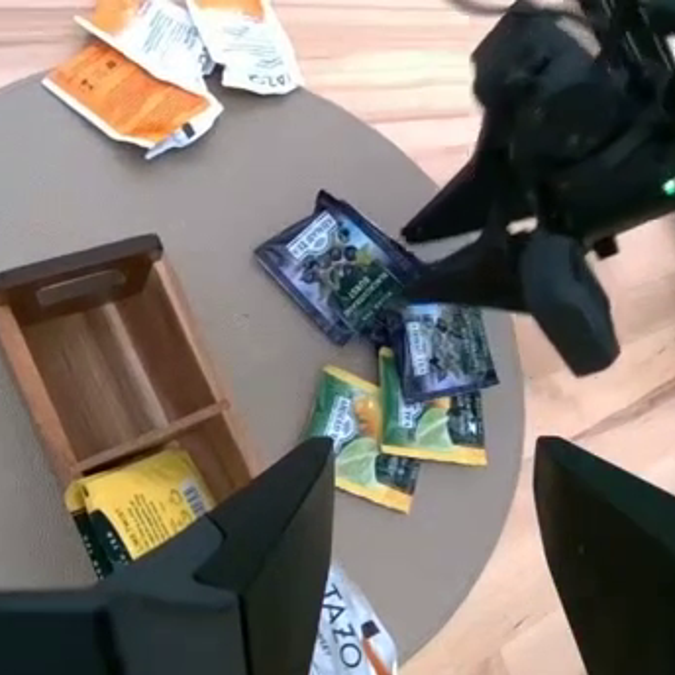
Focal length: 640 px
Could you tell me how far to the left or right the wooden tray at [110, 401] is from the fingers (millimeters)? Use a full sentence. The lateral move that lines the hand up with the wooden tray at [110, 401] is 142 mm to the left.
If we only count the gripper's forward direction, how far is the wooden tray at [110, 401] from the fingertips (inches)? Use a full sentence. To be level with the wooden tray at [110, 401], the gripper must still advance 7.3 in.
